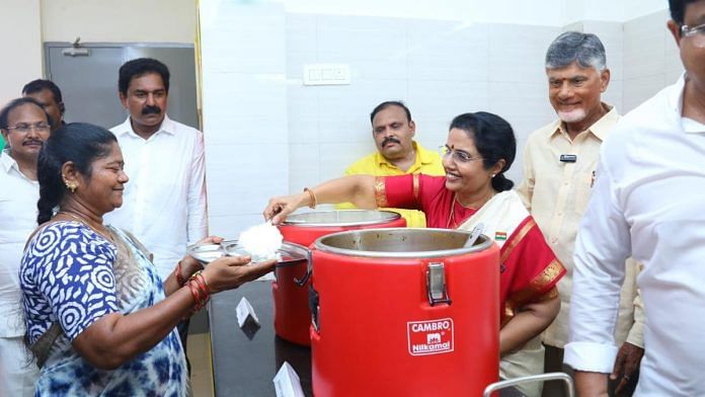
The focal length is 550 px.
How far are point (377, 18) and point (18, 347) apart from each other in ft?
7.40

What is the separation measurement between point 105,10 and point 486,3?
2.73m

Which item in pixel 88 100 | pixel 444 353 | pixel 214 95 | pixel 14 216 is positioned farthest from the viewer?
pixel 88 100

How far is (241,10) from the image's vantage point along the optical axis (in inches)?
106

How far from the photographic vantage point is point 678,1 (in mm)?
819

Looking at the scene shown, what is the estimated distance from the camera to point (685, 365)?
2.90 feet

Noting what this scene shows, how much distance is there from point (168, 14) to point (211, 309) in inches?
120

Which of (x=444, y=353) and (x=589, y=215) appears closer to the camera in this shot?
(x=444, y=353)

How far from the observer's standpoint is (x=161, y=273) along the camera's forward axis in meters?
2.60

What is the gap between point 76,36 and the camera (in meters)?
3.99

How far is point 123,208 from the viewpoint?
2.54 m

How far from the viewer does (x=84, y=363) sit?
1211 mm

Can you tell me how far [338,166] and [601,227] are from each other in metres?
2.10

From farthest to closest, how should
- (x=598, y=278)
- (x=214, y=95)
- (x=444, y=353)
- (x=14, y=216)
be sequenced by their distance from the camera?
(x=214, y=95) > (x=14, y=216) > (x=598, y=278) > (x=444, y=353)

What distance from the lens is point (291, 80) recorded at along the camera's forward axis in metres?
2.89

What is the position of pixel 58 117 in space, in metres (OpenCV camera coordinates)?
(-1.47, -0.40, 2.77)

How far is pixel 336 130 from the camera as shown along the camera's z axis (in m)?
2.98

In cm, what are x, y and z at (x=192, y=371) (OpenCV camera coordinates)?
(-98, 106, 340)

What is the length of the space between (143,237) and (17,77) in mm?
2103

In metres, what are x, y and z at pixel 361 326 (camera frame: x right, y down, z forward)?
(0.01, 0.19, 0.84)

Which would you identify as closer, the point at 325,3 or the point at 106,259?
the point at 106,259

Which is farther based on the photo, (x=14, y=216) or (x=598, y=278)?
(x=14, y=216)

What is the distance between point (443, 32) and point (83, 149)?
2.29 m
